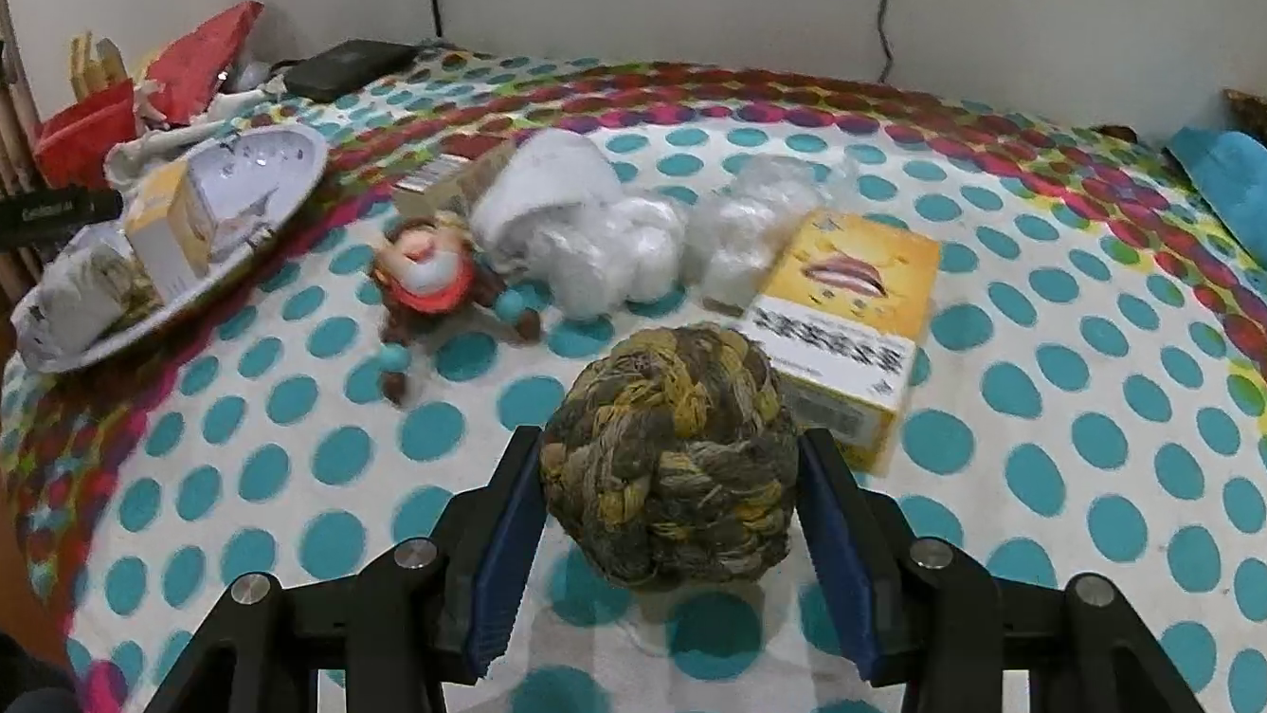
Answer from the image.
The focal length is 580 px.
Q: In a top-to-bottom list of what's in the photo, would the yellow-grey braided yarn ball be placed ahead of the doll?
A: No
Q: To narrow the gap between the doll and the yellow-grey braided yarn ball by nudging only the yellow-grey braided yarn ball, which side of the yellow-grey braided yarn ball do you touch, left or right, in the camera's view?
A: Right
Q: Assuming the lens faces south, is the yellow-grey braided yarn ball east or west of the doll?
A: West
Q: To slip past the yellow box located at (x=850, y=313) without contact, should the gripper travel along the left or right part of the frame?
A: Left
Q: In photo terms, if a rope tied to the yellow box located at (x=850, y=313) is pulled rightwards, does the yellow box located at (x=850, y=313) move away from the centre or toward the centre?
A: Away from the centre
